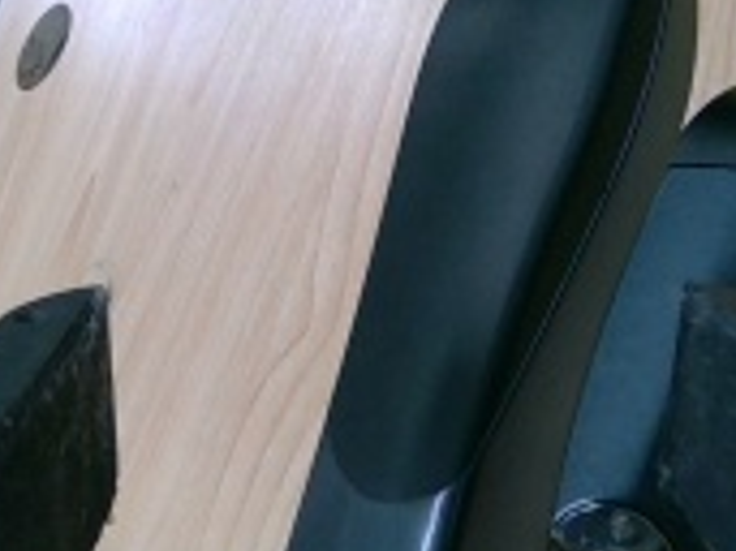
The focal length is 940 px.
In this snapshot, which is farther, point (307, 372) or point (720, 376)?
point (307, 372)

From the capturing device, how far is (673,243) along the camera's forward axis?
203 millimetres

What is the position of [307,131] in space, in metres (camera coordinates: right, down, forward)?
(-0.021, -0.049, 0.317)

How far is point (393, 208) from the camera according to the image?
0.453 ft

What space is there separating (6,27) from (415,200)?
460 millimetres

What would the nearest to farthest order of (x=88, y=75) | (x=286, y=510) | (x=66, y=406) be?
(x=66, y=406), (x=286, y=510), (x=88, y=75)

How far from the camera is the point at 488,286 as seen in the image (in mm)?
125

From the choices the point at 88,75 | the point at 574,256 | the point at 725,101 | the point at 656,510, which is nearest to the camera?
the point at 574,256

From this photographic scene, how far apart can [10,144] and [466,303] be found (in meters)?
0.400

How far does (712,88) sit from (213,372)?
6.82 inches

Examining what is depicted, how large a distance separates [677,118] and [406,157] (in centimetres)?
3.8

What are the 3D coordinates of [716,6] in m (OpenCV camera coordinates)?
(0.083, -0.065, 0.232)

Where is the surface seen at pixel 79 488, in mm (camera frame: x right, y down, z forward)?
(-28, 21, 89)

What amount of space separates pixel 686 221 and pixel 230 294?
161 mm

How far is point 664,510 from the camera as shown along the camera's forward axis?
0.186 meters

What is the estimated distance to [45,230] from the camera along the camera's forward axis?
41.4cm

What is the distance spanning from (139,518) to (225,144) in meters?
0.138

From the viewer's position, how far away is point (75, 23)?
1.516 ft

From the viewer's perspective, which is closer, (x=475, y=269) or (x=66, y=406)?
(x=66, y=406)

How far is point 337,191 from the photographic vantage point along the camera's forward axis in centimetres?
29.8

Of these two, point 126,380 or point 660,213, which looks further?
point 126,380

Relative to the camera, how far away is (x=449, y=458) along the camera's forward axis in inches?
4.91

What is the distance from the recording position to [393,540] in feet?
0.418
